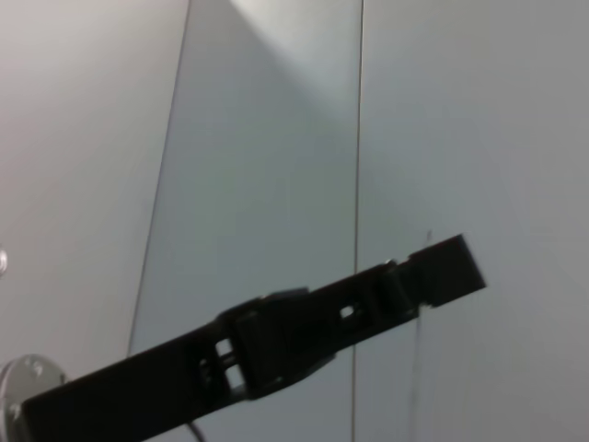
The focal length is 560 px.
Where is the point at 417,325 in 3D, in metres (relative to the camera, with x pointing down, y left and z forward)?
(0.098, -0.111, 0.532)

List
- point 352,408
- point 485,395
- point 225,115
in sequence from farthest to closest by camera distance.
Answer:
point 225,115, point 352,408, point 485,395

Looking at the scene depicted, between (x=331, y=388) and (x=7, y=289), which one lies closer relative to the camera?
(x=331, y=388)

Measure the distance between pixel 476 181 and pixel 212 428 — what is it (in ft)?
1.329

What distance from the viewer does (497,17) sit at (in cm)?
60.6

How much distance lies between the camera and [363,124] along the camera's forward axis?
26.30 inches

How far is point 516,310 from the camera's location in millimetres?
483

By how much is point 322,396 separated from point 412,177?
0.814 feet

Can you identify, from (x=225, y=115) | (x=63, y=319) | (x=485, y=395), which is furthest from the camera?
(x=225, y=115)

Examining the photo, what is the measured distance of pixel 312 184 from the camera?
68.6cm

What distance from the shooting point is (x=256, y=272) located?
69.4cm

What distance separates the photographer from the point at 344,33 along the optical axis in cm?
74.8

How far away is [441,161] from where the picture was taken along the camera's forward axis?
1.916 feet

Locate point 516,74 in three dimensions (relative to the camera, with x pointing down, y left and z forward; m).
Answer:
(-0.149, -0.218, 0.567)

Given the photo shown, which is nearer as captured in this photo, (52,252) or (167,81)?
(52,252)

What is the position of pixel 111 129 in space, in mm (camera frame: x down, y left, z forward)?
(-140, 284, 842)

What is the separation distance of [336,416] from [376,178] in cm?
25.8

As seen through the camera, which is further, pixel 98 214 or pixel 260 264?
pixel 98 214

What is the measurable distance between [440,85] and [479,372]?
12.32 inches

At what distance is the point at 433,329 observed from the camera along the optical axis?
0.523 m

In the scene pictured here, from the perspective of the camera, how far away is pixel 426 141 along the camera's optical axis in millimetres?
604

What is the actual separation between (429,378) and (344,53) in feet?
1.414

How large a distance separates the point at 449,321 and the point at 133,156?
0.563m
